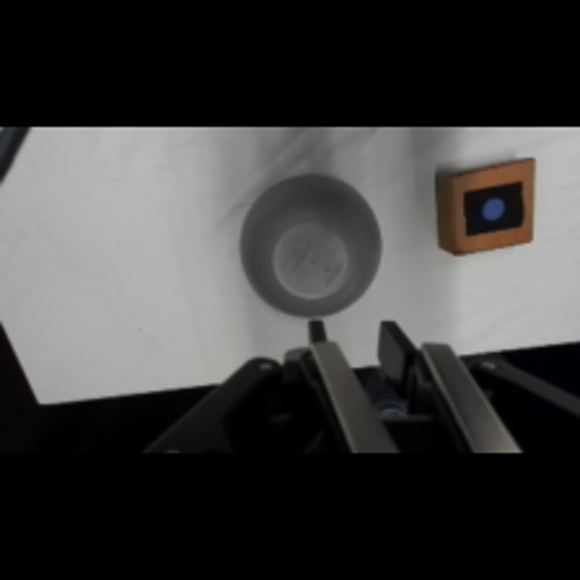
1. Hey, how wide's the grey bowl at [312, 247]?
16.1 cm.
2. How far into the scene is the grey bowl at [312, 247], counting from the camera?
33.9 cm.
